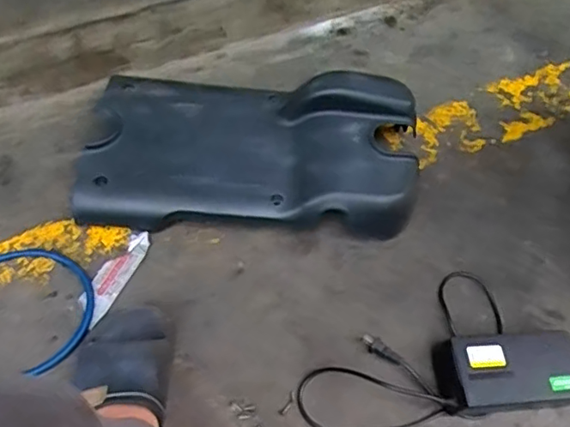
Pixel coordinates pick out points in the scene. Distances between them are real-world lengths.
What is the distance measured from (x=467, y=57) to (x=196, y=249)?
59.5 cm

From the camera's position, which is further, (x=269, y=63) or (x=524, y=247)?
(x=269, y=63)

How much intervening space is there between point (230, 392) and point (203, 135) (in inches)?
14.25

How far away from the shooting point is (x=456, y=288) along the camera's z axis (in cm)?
77.7

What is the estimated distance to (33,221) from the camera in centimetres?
81.8

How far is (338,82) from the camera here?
0.788 meters

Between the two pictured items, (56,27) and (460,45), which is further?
(460,45)

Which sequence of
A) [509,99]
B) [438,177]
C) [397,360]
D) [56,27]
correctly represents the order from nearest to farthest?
[397,360] → [56,27] → [438,177] → [509,99]

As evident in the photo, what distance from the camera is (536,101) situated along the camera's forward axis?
95.2 cm

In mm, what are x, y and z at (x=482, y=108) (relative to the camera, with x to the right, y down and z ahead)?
(331, -177, 935)

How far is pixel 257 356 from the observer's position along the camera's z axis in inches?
28.35

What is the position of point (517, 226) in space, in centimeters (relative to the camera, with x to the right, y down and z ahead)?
(34.7, 2.0, 83.1)

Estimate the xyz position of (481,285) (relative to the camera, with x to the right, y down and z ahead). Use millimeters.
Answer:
(275, 102, 781)

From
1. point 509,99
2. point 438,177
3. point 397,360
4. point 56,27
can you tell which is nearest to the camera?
point 397,360

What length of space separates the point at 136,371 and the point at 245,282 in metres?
0.200

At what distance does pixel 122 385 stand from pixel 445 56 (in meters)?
0.759

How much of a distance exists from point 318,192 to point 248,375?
0.258 meters

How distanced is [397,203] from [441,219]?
4.33 inches

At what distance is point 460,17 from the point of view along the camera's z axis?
1.041 m

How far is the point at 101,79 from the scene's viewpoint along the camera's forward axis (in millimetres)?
893

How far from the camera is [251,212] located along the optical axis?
774 mm

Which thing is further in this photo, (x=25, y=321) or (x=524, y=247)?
(x=524, y=247)

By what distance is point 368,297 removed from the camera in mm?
770
